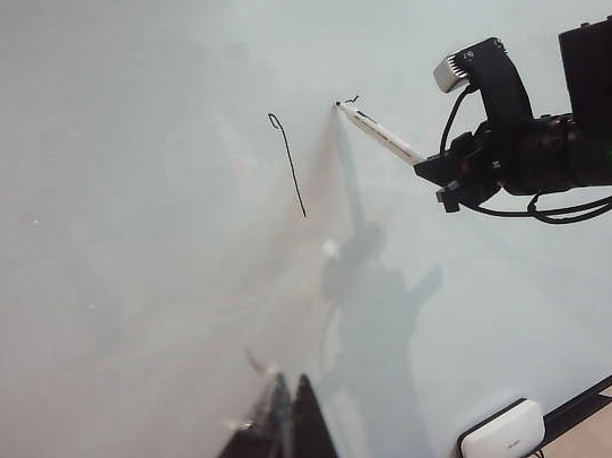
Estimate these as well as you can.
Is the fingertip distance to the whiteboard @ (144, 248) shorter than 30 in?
yes
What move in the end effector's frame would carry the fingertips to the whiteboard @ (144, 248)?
left by 7.1 in, down by 8.2 in and forward by 13.2 in
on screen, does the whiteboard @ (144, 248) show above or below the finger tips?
above
